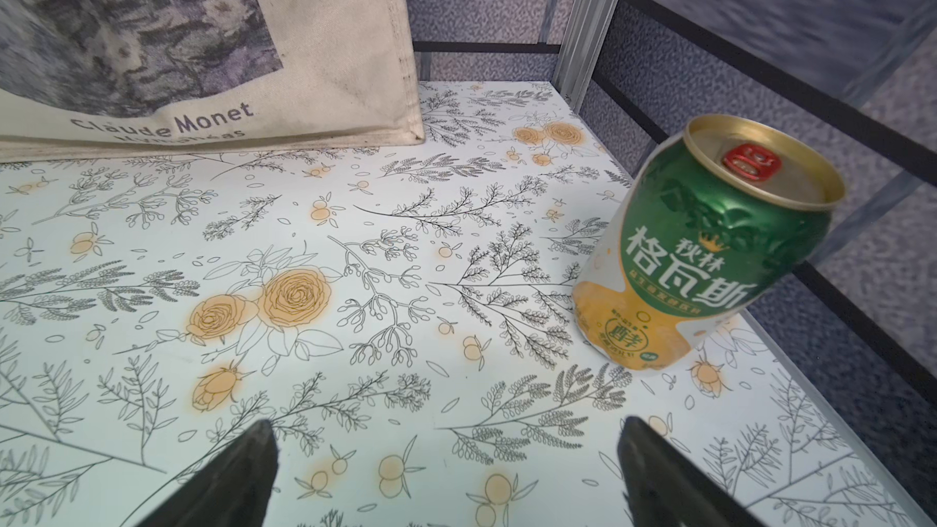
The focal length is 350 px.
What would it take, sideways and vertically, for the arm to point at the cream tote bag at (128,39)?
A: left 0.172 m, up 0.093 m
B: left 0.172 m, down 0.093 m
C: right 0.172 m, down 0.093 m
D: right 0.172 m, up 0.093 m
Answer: A
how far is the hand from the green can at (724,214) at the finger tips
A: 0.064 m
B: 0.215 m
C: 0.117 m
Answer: C
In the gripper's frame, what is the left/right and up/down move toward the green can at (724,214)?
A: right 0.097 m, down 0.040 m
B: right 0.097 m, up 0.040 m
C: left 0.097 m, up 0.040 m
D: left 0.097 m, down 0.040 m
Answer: B
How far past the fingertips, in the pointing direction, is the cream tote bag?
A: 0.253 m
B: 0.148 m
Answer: B
